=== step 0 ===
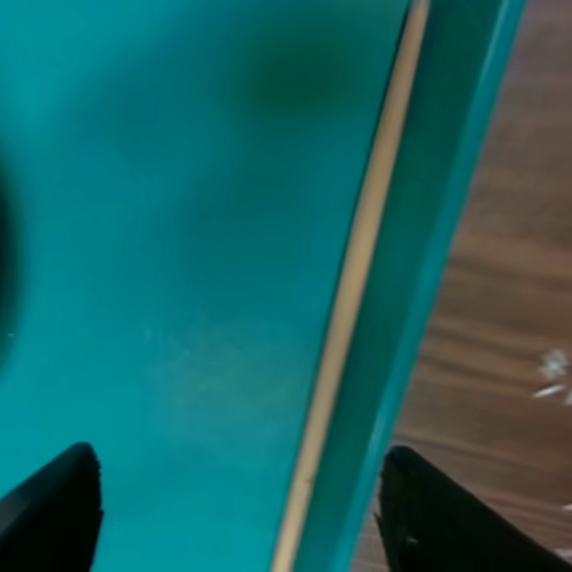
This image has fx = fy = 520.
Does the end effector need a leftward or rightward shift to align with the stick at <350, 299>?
right
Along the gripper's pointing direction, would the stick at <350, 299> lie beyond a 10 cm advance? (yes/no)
no
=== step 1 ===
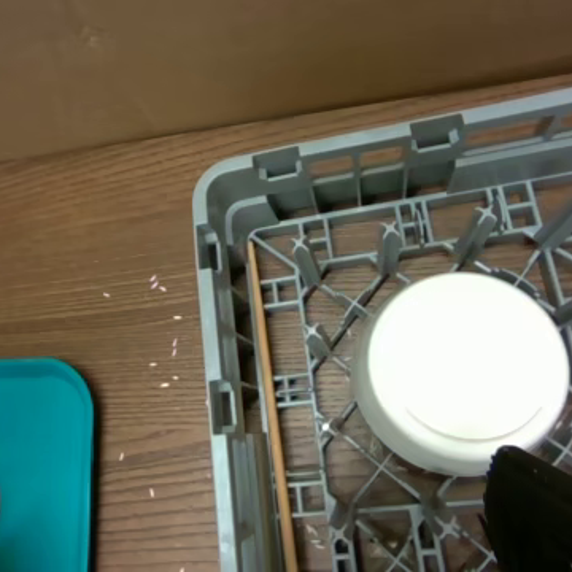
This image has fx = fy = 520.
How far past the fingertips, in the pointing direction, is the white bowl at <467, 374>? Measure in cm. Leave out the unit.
14.7
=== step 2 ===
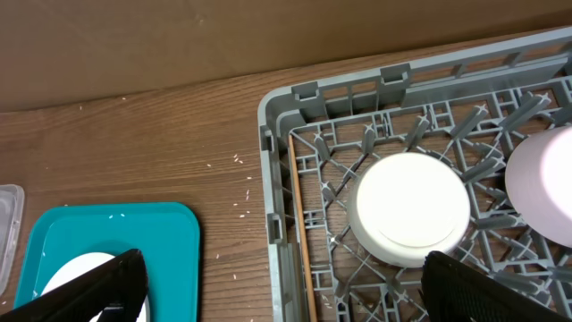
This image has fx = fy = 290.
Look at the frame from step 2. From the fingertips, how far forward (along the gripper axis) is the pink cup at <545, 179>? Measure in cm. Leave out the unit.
14.7
